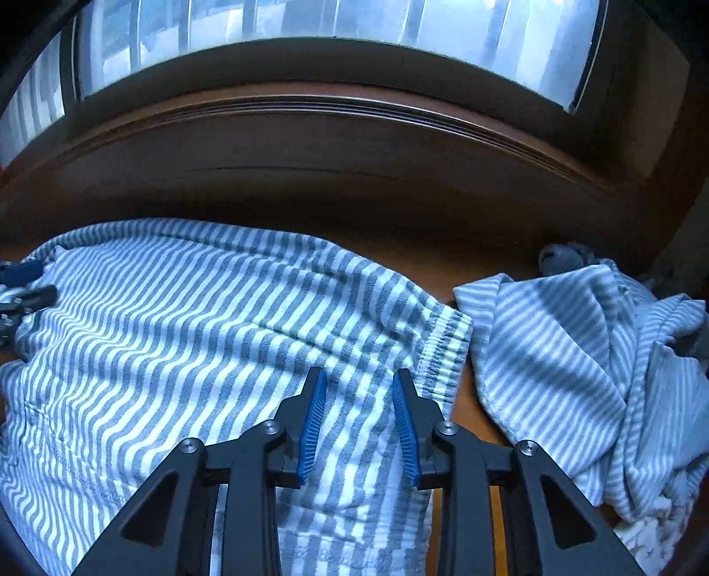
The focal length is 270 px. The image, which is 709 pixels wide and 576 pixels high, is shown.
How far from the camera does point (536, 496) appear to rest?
44 millimetres

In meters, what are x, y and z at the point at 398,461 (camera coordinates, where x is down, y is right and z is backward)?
(0.075, 0.020, -0.109)

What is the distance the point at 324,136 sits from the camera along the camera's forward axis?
6.18 inches

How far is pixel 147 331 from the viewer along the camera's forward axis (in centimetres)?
13.1

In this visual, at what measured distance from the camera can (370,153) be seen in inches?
6.61

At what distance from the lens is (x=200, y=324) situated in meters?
0.134

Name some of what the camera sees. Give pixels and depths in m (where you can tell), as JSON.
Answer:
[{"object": "warm orange-brown wooden table", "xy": [425, 262], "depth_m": 0.203}, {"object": "dark wooden sill", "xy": [354, 132]}, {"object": "wide window", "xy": [336, 22]}]

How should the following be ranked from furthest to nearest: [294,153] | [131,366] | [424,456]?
[294,153]
[131,366]
[424,456]

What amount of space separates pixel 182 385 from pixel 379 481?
109 mm

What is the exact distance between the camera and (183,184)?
0.581ft

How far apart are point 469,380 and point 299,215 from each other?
0.576ft

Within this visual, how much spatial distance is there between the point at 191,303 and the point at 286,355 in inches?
2.90

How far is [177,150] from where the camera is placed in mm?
151

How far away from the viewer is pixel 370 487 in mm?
101

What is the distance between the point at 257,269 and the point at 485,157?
0.175 m

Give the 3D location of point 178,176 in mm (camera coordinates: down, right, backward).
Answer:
(-99, -142, -170)

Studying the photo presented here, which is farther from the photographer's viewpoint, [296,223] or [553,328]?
[296,223]

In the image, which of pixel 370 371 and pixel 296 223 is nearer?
pixel 370 371
